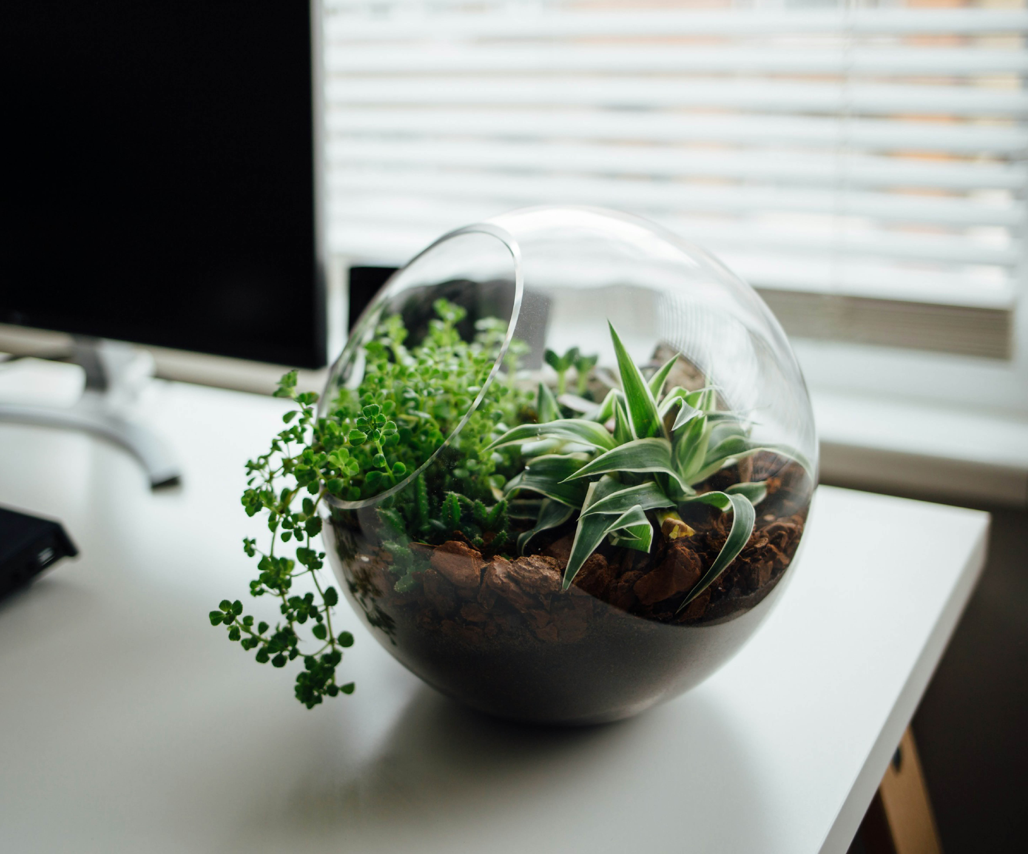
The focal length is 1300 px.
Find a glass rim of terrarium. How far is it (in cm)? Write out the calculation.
Position in the image: (371, 319)
Endpoints: (344, 508), (494, 224)
Span in the image = sqrt((494 - 344)^2 + (508 - 224)^2) = 321 px
Actual span: about 17.1 cm
Depth = focal length * actual span / span in the image = 1300 * 17.1 / 321 = 69.3 cm
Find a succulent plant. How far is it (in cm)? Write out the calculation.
Position in the image: (635, 466)
Endpoints: (493, 447), (808, 466)
Span in the image = sqrt((808 - 493)^2 + (466 - 447)^2) = 316 px
Actual span: about 14.6 cm
Depth = focal length * actual span / span in the image = 1300 * 14.6 / 316 = 60.1 cm
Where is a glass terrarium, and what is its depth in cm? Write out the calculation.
Position in the image: (565, 467)
Endpoints: (541, 721), (594, 212)
Span in the image = sqrt((594 - 541)^2 + (721 - 212)^2) = 512 px
Actual span: about 24.4 cm
Depth = focal length * actual span / span in the image = 1300 * 24.4 / 512 = 62.0 cm
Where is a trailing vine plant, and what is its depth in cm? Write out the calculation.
Position in the image: (370, 470)
Endpoints: (247, 649), (493, 319)
Span in the image = sqrt((493 - 247)^2 + (649 - 319)^2) = 412 px
Actual span: about 19.6 cm
Depth = focal length * actual span / span in the image = 1300 * 19.6 / 412 = 61.8 cm
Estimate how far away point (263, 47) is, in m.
0.877
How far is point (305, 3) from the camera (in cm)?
85.1
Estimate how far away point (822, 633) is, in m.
0.754
